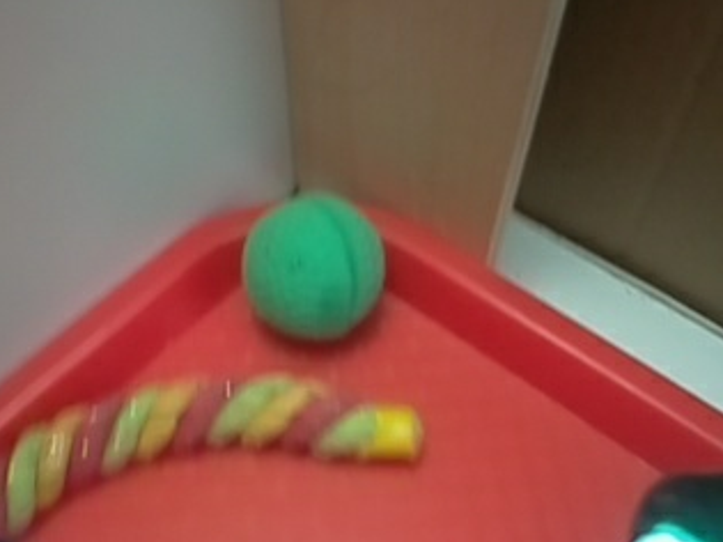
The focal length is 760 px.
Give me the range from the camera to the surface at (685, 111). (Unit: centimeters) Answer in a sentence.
From where the picture was taken, the surface at (685, 111) is about 20.9 centimeters away.
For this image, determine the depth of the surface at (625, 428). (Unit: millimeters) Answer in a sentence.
Along the camera's viewing axis, the surface at (625, 428) is 209 millimeters out.
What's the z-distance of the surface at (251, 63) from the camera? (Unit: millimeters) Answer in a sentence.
From the lens, the surface at (251, 63) is about 230 millimeters away.
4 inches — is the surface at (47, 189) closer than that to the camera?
no
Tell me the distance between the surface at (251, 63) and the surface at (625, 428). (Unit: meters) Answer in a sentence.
The vector from the surface at (251, 63) to the surface at (625, 428) has a length of 0.152 meters.
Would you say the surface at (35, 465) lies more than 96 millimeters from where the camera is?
yes
